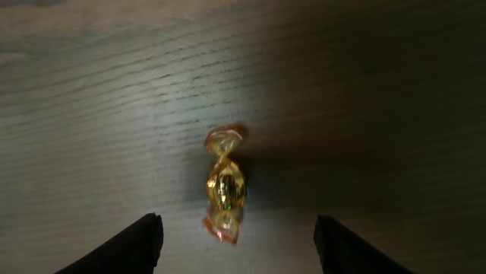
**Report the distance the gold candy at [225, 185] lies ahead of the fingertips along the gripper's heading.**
The gold candy at [225, 185] is 0.021 metres ahead.

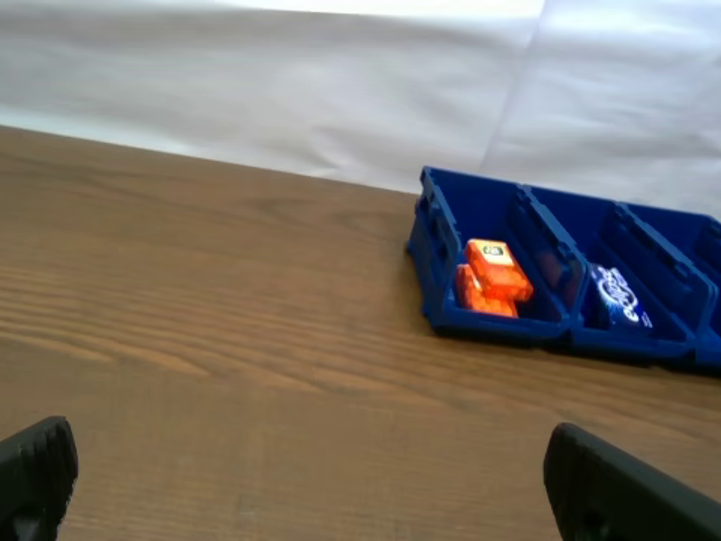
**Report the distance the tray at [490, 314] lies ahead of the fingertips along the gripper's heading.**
The tray at [490, 314] is 0.247 metres ahead.

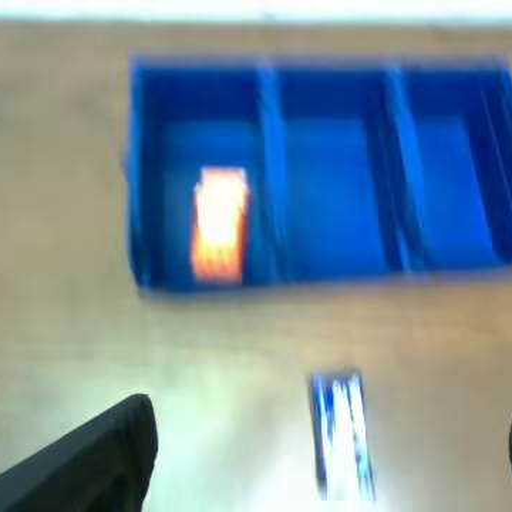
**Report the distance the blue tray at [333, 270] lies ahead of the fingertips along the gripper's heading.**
The blue tray at [333, 270] is 0.269 metres ahead.

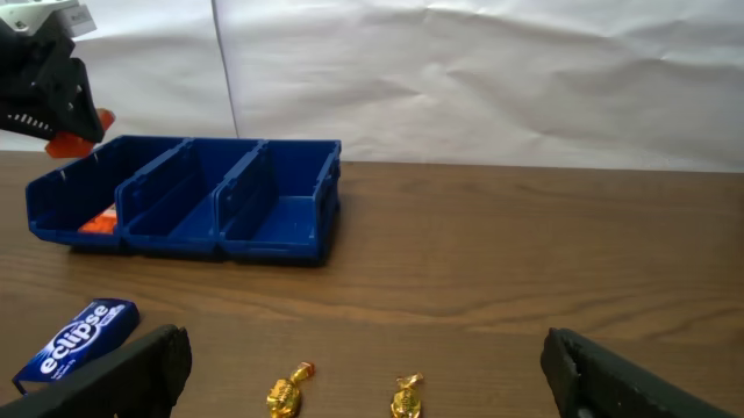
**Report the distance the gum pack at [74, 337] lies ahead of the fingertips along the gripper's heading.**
The gum pack at [74, 337] is 0.122 metres ahead.

